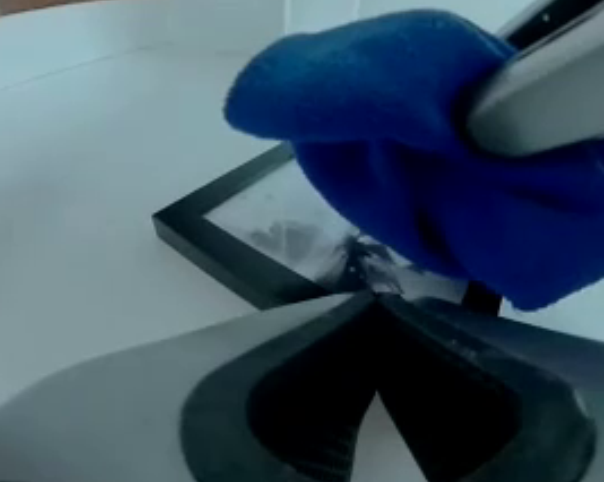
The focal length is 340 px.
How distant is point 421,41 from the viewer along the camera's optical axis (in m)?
0.075

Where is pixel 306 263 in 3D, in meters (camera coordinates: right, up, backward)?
(0.002, -0.010, -0.148)

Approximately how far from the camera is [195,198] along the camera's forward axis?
6.83 inches

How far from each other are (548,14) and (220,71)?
14.65 inches

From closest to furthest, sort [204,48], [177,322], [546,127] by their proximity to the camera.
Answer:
[546,127] < [177,322] < [204,48]

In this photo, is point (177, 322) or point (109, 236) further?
point (109, 236)

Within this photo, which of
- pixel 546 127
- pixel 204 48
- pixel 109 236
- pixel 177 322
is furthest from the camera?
pixel 204 48

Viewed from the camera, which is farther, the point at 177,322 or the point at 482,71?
the point at 177,322

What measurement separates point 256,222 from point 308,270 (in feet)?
0.125

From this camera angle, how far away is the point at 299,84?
77 millimetres

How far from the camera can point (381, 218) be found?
0.359ft

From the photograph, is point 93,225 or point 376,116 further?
point 93,225

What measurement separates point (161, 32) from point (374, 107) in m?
0.551

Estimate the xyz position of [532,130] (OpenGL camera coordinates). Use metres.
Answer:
(0.061, 0.027, -0.074)

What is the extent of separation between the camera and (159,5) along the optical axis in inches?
17.43

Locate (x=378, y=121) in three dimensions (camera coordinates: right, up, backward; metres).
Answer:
(0.019, 0.029, -0.078)

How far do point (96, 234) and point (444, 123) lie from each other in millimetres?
172

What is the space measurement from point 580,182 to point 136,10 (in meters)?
0.572

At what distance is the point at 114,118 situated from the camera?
0.270 meters

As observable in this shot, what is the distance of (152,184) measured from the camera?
0.671ft

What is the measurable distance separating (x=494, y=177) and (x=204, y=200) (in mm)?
134

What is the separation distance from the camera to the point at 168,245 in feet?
0.551

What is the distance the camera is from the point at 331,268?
146mm
